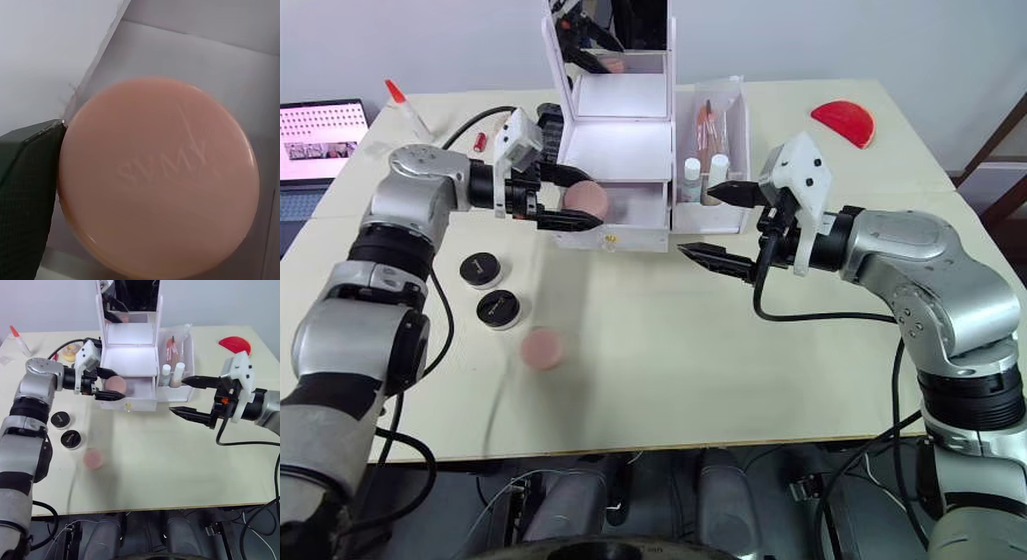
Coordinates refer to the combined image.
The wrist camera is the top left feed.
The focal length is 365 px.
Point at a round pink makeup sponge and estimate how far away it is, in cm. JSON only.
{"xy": [159, 177], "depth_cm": 8.5}
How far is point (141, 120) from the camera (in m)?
0.092
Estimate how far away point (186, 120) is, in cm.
9.2
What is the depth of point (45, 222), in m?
0.088
